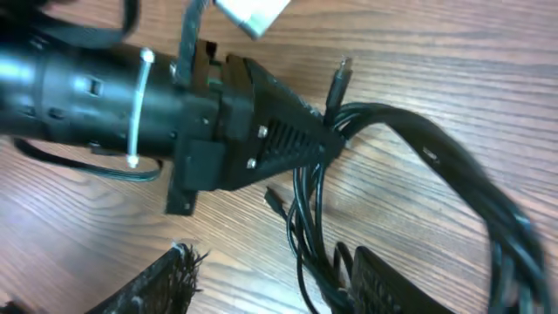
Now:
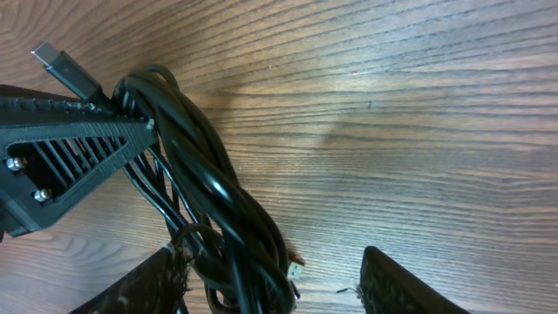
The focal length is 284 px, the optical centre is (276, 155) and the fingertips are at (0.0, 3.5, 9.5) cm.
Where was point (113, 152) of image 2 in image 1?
[309, 152]
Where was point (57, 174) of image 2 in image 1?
[264, 148]
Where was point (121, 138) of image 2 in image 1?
[322, 144]
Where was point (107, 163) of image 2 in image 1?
[302, 159]
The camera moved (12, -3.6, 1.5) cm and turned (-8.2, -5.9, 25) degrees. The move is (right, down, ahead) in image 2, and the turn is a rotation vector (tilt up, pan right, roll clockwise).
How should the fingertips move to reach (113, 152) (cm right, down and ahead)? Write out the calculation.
In image 1: (309, 152)
Lens distortion: small
With the camera's turn undone = (309, 152) rotated by (8.2, 5.9, -25) degrees = (325, 91)
Disparity in x = 325 - 113 = 212 px
Pixels from centre = 325 - 276 = 49 px
Depth = (focal length * move right - pixels from centre * move ahead) / disparity = (284 * 12 - 49 * 1.5) / 212 = (3408 - 73.5) / 212 = 3334.5 / 212 = 15.7 cm
Right of the camera = (x - centre x) * depth / focal length = (113 - 276) * 15.7 / 284 = -9.0 cm
Down from the camera = (y - centre y) * depth / focal length = (152 - 155) * 15.7 / 284 = -0.2 cm
From the fingertips = (right, down, depth) - fingertips = (-9.0, -0.2, 15.7) - (0.0, 3.5, 9.5) = (-9.0, -3.7, 6.2) cm
Is that point where the fingertips would close? no
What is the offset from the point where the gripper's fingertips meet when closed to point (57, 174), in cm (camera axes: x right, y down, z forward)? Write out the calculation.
In image 1: (264, 148)
Lens distortion: small
With the camera's turn undone = (264, 148) rotated by (8.2, 5.9, -25) degrees = (282, 108)
Disparity in x = 282 - 57 = 225 px
Pixels from centre = 282 - 276 = 6 px
Depth = (focal length * move right - pixels from centre * move ahead) / disparity = (284 * 12 - 6 * 1.5) / 225 = (3408 - 9) / 225 = 3399 / 225 = 15.1 cm
Right of the camera ≈ -11.8 cm
Down from the camera ≈ 1.0 cm
From the fingertips = (right, down, depth) - fingertips = (-11.8, 1.0, 15.1) - (0.0, 3.5, 9.5) = (-11.8, -2.5, 5.6) cm
Is that point where the fingertips would close? no
